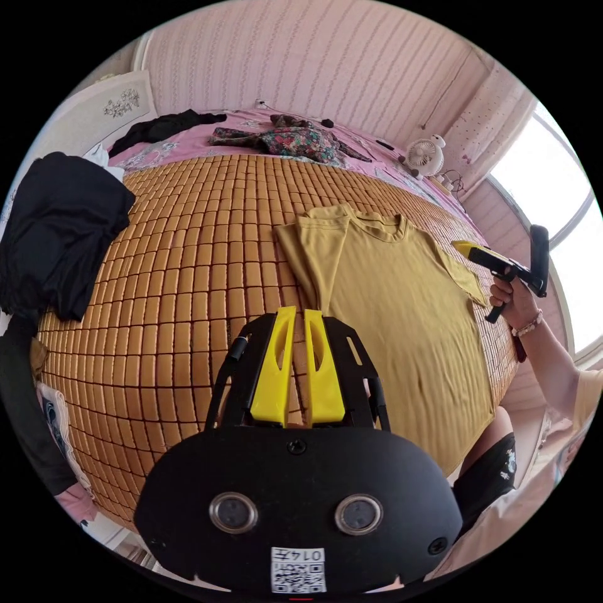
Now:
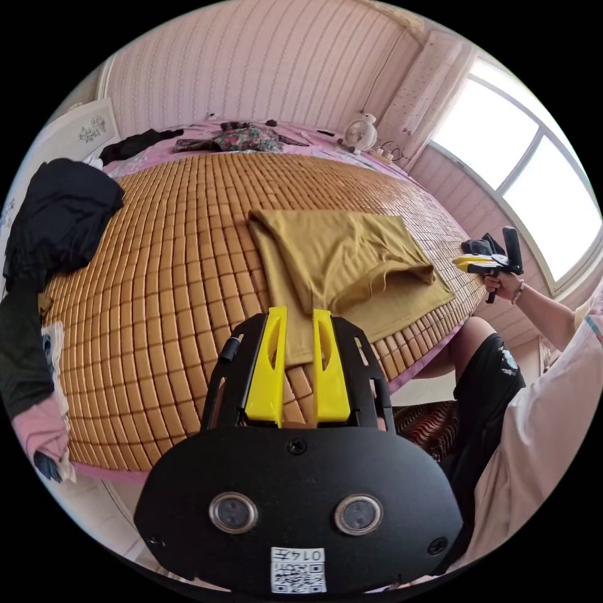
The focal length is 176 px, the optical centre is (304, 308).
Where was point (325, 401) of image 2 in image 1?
moved
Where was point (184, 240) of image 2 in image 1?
[208, 330]
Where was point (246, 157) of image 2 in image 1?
[300, 168]
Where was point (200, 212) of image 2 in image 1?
[232, 271]
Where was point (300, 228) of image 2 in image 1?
[371, 322]
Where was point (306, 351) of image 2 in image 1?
hidden
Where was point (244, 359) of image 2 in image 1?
on the gripper
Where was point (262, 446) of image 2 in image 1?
on the gripper
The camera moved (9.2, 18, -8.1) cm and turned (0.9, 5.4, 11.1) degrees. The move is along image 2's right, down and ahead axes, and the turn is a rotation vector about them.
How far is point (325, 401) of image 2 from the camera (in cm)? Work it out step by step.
Match in image 1: it moved, so can't triangulate
Estimated depth: about 6.6 cm
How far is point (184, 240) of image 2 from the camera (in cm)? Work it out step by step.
Match in image 1: (208, 330)
Lens distortion: too large to triangulate
Estimated depth: about 26.9 cm
